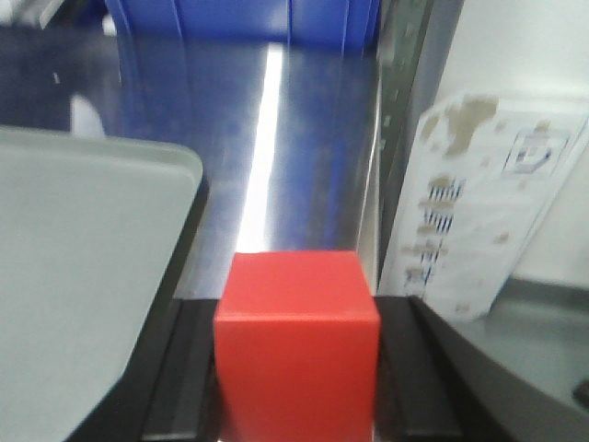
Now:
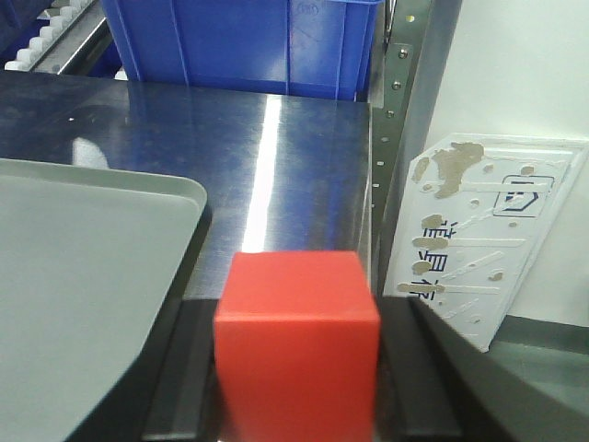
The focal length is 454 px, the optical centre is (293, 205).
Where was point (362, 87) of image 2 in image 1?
[371, 42]
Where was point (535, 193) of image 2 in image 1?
[547, 153]
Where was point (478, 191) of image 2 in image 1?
[488, 151]
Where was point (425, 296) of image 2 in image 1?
[429, 258]
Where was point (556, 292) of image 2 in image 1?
[561, 251]
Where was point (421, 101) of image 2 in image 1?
[433, 54]
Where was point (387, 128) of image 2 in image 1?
[397, 80]
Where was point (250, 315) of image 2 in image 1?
moved
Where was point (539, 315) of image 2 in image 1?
[542, 273]
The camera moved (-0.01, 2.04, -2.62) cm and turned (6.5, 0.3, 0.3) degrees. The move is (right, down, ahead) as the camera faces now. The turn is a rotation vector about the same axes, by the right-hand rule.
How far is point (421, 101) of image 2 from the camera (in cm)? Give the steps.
Match in image 1: (433, 54)
Lens distortion: small
Corrected for the turn = (433, 54) rotated by (-6.5, -0.3, -0.3) degrees = (426, 109)
Parallax in y = 109 - 101 = 8 px, too small to triangulate
Depth ~ 82.0 cm
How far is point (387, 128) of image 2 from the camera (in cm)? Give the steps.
Match in image 1: (397, 80)
Lens distortion: small
Corrected for the turn = (397, 80) rotated by (-6.5, -0.3, -0.3) degrees = (392, 134)
Parallax in y = 134 - 128 = 6 px, too small to triangulate
Depth ~ 72.2 cm
